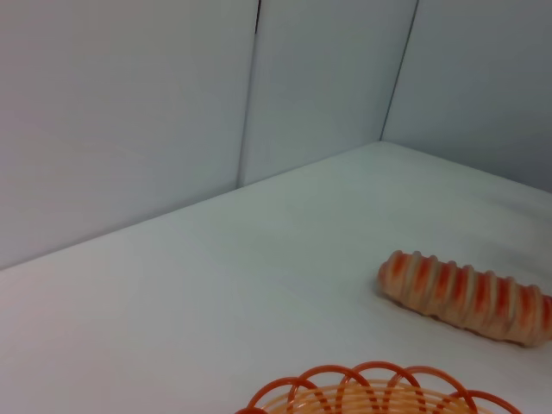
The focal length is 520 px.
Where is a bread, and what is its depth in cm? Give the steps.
Location: (469, 298)
Edge pixels: (458, 327), (476, 270)
Apparent size = sqrt((476 - 458)^2 + (327 - 270)^2) = 60 px
True size: about 5.0 cm
Depth = focal length * true size / apparent size = 520 * 5.0 / 60 = 43.3 cm
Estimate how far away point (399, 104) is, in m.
0.920
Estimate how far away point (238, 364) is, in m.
0.351
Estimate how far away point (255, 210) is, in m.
0.577
